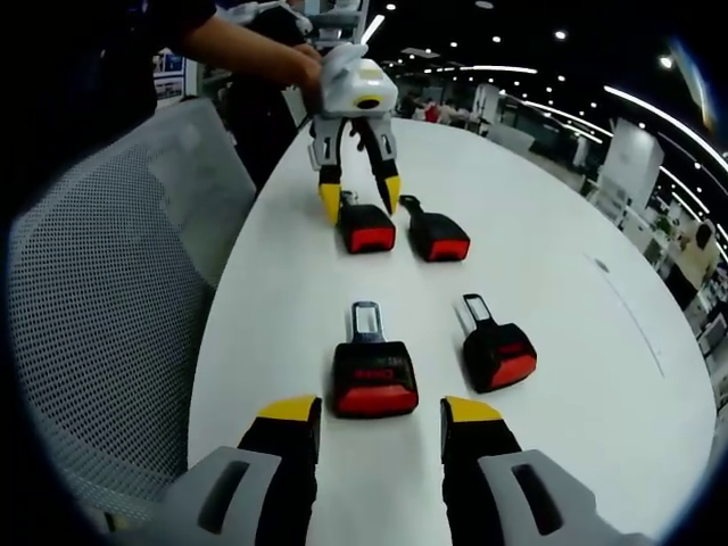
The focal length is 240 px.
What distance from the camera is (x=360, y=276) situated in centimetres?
23.2

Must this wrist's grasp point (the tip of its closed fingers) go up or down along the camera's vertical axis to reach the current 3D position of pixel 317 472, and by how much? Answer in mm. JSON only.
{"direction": "down", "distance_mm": 53}

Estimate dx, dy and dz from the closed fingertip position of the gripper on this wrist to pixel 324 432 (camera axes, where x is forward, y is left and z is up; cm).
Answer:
(0.4, 3.4, -3.3)

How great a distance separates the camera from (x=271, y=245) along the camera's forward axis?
0.255 meters

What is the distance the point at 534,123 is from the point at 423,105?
273.6 cm

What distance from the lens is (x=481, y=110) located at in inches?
168.03

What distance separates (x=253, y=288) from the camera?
20.7 cm

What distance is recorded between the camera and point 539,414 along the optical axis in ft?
0.459

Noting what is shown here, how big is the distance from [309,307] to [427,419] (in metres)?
0.128

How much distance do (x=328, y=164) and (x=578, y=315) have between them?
35.6cm

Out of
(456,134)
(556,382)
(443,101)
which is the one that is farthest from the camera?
(443,101)

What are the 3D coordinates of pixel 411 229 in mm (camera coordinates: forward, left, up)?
(282, -47, 64)

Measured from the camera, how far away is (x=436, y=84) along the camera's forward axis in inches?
170.50

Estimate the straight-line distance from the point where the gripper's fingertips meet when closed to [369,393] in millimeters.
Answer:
6

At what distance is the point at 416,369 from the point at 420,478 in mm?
81

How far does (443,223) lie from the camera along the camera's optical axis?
26.0 centimetres

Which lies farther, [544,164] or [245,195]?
[544,164]

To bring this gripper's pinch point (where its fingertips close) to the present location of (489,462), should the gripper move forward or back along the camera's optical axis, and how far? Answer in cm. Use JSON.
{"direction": "back", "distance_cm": 7.3}

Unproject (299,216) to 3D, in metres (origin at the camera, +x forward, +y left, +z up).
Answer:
(0.300, 0.095, 0.087)

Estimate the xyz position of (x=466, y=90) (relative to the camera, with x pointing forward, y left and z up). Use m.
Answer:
(4.149, -2.320, 4.684)

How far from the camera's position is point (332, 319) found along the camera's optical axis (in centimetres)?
19.4

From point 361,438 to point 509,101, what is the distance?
21.807ft

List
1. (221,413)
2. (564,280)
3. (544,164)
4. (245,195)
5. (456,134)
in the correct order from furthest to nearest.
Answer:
(544,164) > (456,134) > (245,195) > (564,280) > (221,413)

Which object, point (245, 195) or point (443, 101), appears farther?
point (443, 101)

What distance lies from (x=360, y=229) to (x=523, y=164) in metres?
1.106

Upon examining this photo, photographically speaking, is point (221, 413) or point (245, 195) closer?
point (221, 413)

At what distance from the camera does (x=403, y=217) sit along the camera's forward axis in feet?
1.050
